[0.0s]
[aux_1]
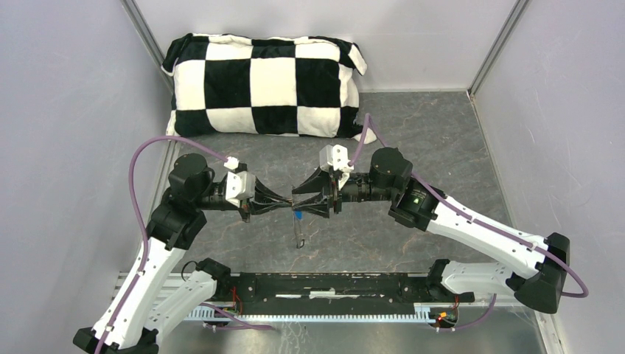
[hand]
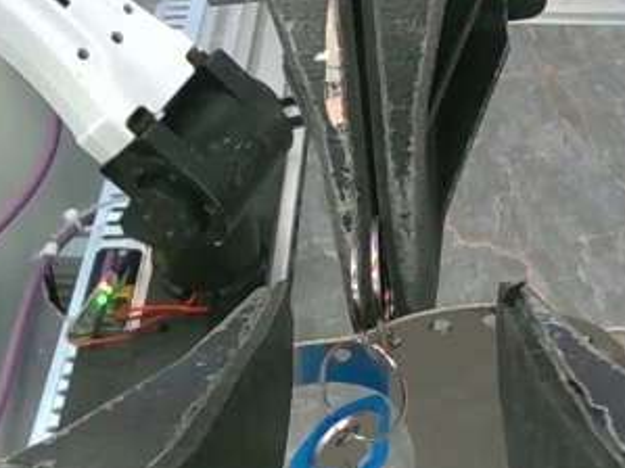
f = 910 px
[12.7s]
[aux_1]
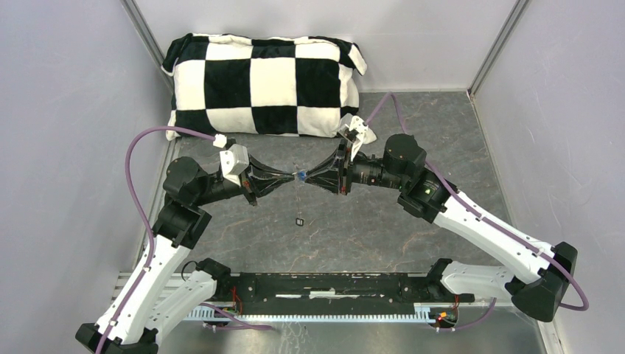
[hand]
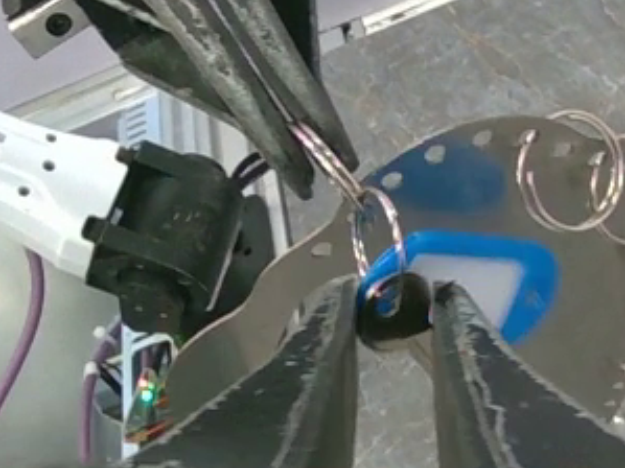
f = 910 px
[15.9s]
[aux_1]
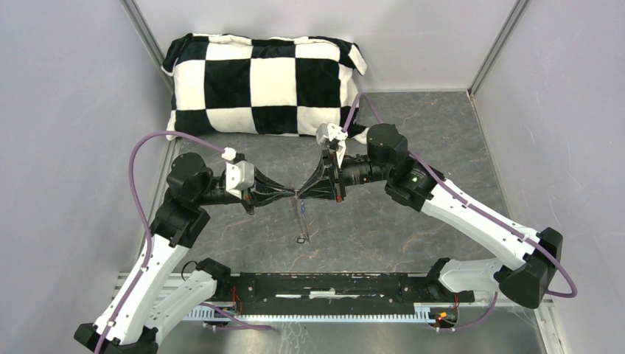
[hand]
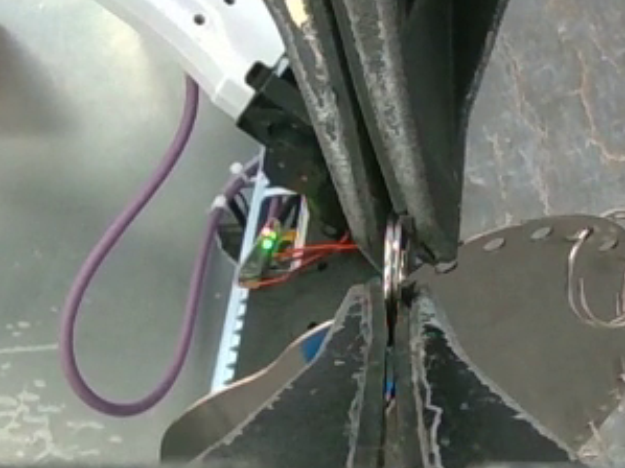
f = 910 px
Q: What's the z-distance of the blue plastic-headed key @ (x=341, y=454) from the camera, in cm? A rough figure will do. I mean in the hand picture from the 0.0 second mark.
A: 17 cm.
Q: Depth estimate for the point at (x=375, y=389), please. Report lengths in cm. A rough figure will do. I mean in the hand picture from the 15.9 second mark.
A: 10 cm.
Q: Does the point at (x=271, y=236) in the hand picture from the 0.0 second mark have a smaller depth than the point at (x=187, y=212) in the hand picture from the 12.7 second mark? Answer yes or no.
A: No.
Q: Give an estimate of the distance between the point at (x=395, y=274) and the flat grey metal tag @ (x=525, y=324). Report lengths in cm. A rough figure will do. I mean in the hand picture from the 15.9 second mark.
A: 35 cm.
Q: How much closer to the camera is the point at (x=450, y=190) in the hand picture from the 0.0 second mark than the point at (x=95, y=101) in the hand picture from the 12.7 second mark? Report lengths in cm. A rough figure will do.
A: 62 cm.
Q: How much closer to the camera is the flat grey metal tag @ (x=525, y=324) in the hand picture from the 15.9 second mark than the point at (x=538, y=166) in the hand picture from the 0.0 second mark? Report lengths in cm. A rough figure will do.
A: 11 cm.
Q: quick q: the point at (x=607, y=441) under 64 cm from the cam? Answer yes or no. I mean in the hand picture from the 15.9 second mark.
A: Yes.
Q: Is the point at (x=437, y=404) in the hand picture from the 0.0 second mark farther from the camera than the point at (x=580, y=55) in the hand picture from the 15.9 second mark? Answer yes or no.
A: No.
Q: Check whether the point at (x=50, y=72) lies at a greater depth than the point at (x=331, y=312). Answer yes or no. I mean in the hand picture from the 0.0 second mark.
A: No.
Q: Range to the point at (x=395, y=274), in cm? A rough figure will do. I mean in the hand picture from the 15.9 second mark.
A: 14 cm.
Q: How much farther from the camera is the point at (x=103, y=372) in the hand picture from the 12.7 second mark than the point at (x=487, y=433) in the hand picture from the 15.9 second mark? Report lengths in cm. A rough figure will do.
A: 54 cm.
